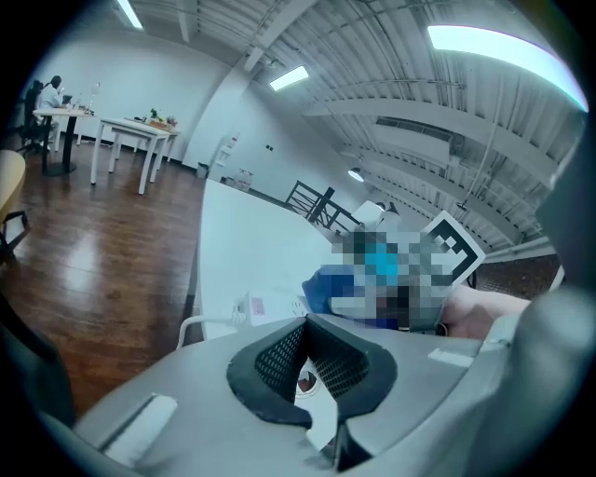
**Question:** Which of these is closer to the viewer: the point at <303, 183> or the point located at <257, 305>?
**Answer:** The point located at <257, 305>.

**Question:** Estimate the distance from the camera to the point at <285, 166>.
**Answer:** 3.62 m.

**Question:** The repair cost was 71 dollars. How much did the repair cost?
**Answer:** The repair cost 71 dollars.

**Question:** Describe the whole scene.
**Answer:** A wide-angle view from a gripper shows a large room with a shiny brown wood floor, pale walls and a ceiling with bright lights. A white table is close by, with a pixelated area and a black and white square marker beyond the gripper. Farther back on the left, a person sits near some tables.

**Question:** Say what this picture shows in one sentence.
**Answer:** A gripper with dark, textured fingers is held near a white table in a spacious, brightly lit room.

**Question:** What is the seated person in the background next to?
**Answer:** A table with a light top.

